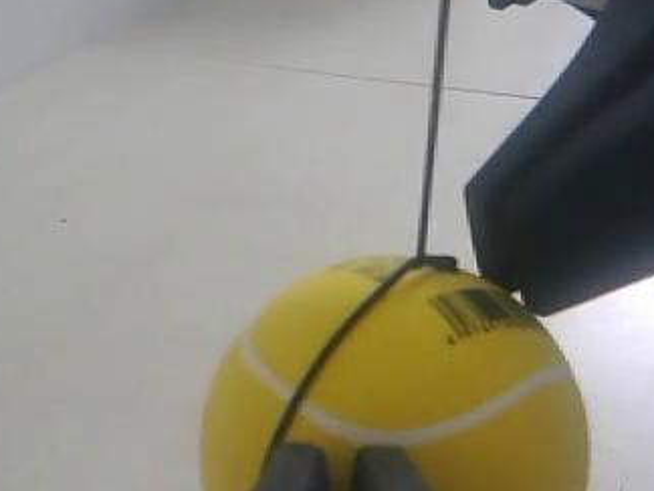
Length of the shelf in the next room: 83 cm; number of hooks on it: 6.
I want to know how far the ball near x=471, y=413 is from the camera.
Roughly 12.7 centimeters.
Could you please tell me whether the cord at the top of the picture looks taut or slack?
It looks taut.
How far does the camera sit from point x=523, y=166?
Roughly 15.8 centimeters.
the depth at point x=430, y=134?
Roughly 65.9 centimeters.
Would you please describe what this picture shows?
A yellow ball with a curved white line and a printed barcode is attached to a thin dark cord, with a pale surface behind it and dark gripper parts at the edges.
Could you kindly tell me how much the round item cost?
I can't tell its price from the photo.
What distance is point x=105, y=144 from the camera at?
Roughly 67.6 centimeters.
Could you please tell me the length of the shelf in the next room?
83 cm
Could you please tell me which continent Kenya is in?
Africa
